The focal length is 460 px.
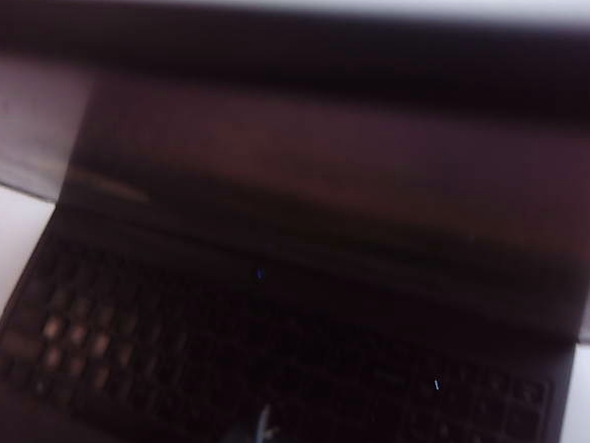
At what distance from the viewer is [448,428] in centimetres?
23.5

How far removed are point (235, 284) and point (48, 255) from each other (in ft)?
0.495

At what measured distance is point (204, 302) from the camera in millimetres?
295

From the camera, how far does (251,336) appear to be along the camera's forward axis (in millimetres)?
280

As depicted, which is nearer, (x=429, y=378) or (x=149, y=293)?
(x=429, y=378)

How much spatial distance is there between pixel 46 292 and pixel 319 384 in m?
0.207

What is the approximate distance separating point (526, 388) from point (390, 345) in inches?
2.75

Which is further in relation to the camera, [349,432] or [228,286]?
[228,286]

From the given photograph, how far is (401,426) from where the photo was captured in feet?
0.794

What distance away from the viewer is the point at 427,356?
0.249 m

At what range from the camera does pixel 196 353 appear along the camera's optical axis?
28.5cm

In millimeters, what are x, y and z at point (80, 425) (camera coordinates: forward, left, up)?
(290, 133, -127)

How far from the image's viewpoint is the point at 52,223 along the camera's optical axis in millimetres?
351

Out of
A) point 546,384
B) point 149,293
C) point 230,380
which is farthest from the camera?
point 149,293

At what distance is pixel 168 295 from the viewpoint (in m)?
0.304

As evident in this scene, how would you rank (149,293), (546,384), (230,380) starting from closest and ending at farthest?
(546,384)
(230,380)
(149,293)

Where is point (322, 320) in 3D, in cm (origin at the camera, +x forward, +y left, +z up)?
(27.1, -1.6, -5.8)

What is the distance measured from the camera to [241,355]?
10.92 inches

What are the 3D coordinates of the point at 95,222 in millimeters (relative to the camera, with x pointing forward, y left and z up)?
(338, 145, 0)

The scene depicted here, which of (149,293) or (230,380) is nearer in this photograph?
(230,380)

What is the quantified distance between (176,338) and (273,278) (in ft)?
0.237

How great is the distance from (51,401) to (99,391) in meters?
0.036

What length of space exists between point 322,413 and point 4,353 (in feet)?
0.746
